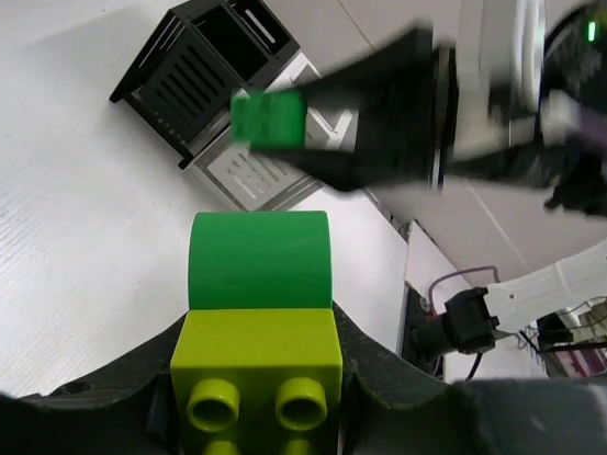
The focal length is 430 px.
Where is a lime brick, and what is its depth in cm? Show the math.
Location: (257, 372)
Edges: (176, 400), (340, 398)
Apparent span = √((340 − 176)² + (400 − 398)²) = 164 px
True span ≈ 3.4 cm
Distance = focal length × true span / apparent span = 430 × 3.4 / 164 = 8.9 cm
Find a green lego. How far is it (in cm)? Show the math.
Location: (267, 120)
Edges: (231, 119), (305, 119)
Apparent span = 305 − 231 = 74 px
True span ≈ 5.1 cm
Distance = focal length × true span / apparent span = 430 × 5.1 / 74 = 29.6 cm
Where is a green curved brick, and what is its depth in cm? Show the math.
Location: (253, 260)
Edges: (189, 261), (330, 259)
Apparent span = √((330 − 189)² + (261 − 259)²) = 141 px
True span ≈ 3.1 cm
Distance = focal length × true span / apparent span = 430 × 3.1 / 141 = 9.5 cm
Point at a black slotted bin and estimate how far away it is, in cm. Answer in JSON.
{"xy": [238, 26], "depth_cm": 45.9}
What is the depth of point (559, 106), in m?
0.24
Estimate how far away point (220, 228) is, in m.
0.10
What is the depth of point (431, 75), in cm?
22.8
